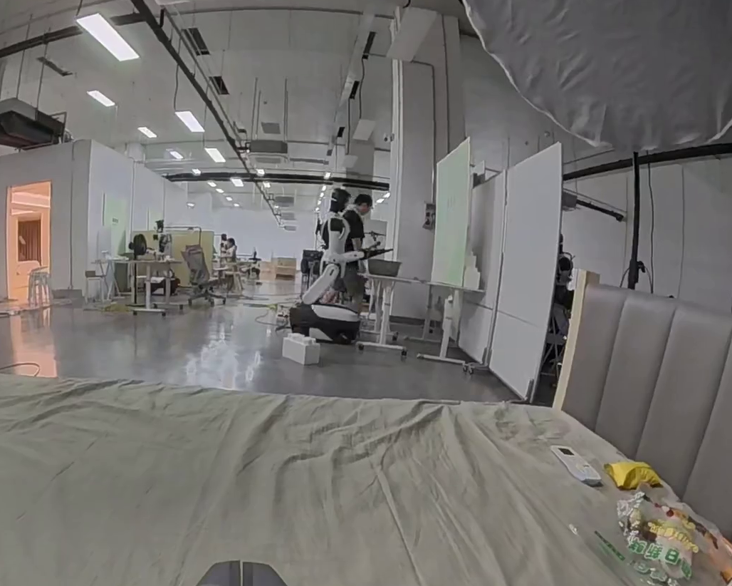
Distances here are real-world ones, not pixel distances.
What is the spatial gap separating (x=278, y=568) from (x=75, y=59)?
26.424ft

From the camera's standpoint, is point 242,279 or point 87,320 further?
point 242,279

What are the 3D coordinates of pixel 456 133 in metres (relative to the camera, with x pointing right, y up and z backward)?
(1.498, 2.493, -6.147)

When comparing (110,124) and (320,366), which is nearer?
(320,366)

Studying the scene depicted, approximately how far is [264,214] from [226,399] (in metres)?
6.889

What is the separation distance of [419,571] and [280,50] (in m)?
7.681

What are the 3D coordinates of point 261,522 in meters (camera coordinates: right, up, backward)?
(-0.114, -0.270, -0.413)

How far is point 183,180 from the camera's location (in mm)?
6935

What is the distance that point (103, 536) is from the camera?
314 mm

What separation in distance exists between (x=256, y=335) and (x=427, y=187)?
3444mm

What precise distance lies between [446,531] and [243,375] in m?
2.482

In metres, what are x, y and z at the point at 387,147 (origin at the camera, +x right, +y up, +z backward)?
(0.513, 2.705, -7.434)

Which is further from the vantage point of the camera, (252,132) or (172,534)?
(252,132)

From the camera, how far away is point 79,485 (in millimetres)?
392

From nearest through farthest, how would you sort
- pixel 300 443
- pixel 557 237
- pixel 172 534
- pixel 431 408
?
pixel 172 534 < pixel 300 443 < pixel 431 408 < pixel 557 237

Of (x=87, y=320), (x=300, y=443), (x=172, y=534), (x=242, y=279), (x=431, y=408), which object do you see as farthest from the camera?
(x=242, y=279)

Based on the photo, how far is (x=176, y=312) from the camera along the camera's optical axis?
17.020ft

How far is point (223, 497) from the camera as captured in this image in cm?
45.0

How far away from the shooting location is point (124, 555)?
0.972ft

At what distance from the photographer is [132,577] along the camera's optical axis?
27.1 cm

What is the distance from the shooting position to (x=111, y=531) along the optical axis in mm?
327

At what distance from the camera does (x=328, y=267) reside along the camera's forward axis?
4.075 m

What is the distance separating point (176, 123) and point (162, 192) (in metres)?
1.416
